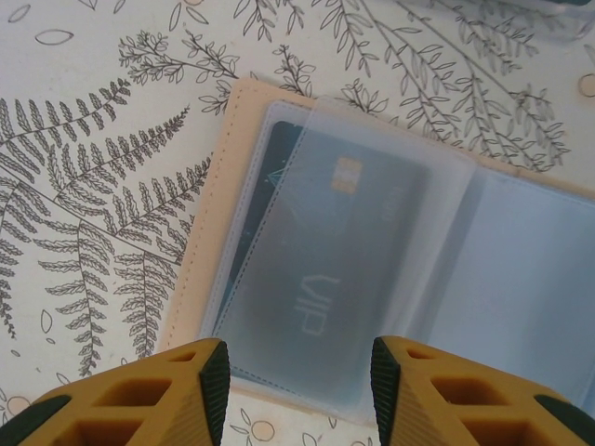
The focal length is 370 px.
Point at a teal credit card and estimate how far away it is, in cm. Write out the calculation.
Location: (314, 304)
Edges: (278, 386), (353, 143)
Span in pixels = sqrt((353 - 278)^2 + (386 - 143)^2) = 254 px
Real span ≈ 8.9 cm
Depth = focal length * real span / span in pixels = 370 * 8.9 / 254 = 13.0 cm
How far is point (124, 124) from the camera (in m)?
0.126
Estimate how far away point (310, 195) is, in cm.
12.4
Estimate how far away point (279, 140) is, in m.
0.125
